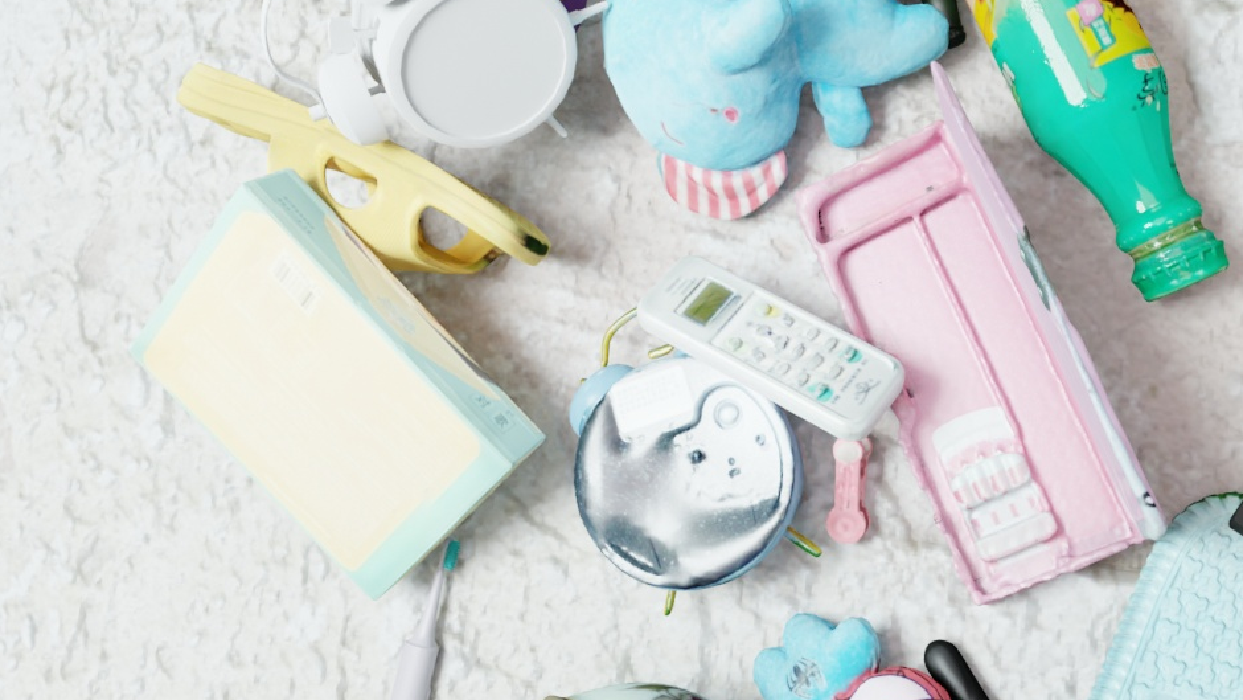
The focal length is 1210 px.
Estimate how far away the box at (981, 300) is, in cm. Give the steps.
Edges: (933, 63), (1156, 540)
Real size ~ 24.6 cm
Apparent size = sqrt((1156 - 933)**2 + (540 - 63)**2) = 527 px
Depth = focal length * real size / apparent size = 1210 * 24.6 / 527 = 56.5 cm
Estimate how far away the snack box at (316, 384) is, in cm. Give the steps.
Edges: (201, 245), (468, 515)
Real size ~ 20.1 cm
Apparent size = sqrt((468 - 201)**2 + (515 - 245)**2) = 380 px
Depth = focal length * real size / apparent size = 1210 * 20.1 / 380 = 64.0 cm
